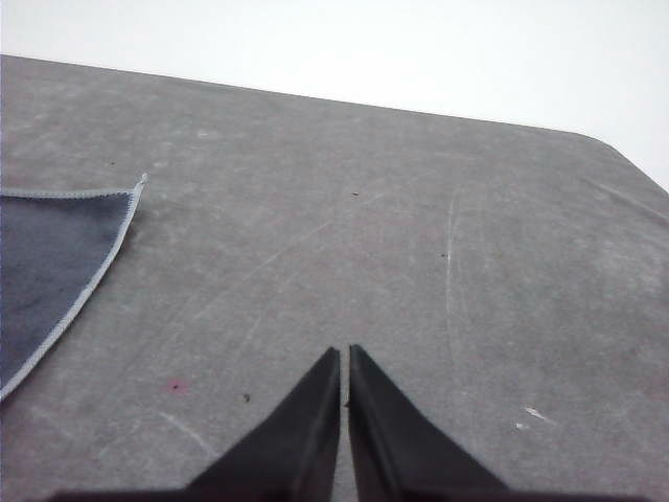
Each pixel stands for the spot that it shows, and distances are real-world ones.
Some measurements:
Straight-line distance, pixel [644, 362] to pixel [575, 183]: 289 mm.
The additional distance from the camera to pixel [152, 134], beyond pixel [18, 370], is 261 mm.
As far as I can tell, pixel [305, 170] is 479 mm from the camera.
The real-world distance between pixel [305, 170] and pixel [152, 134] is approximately 170 mm.
